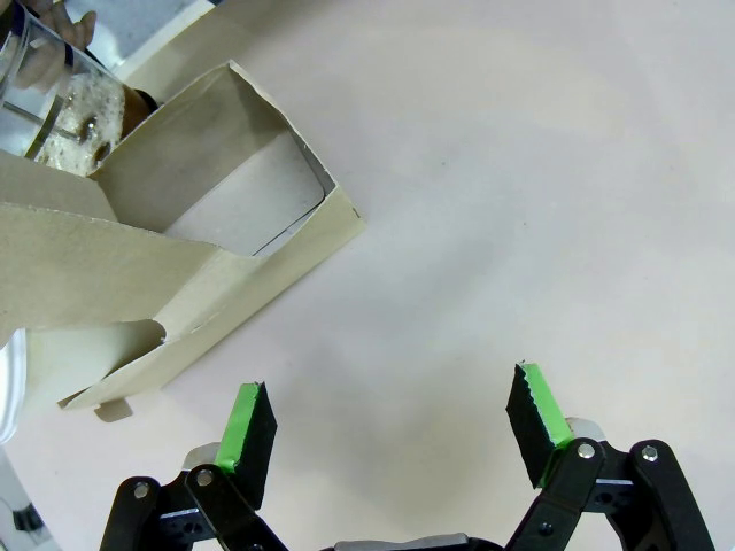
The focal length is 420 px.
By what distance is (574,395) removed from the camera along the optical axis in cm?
21.9

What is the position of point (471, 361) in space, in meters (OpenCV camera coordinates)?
(0.059, 0.045, 0.229)

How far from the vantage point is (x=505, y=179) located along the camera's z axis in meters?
0.232

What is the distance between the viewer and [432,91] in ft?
0.787

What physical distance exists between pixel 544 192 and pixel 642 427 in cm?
16.1

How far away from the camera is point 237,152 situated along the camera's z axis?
9.35 inches

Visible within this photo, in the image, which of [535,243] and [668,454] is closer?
[668,454]

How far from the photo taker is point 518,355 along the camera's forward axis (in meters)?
0.225

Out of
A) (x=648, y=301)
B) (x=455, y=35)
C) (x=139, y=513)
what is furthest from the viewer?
(x=455, y=35)

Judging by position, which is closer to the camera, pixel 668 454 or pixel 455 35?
pixel 668 454

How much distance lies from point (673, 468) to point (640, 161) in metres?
0.215

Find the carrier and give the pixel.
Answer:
(173, 264)

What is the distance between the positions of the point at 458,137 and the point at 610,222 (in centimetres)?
10.6

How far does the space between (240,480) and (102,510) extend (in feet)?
0.932

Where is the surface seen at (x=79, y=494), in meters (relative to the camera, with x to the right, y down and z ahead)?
(-0.245, 0.181, 0.262)

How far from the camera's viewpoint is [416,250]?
0.236 meters

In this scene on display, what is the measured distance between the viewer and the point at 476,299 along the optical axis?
231mm

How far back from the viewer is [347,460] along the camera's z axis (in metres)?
0.235
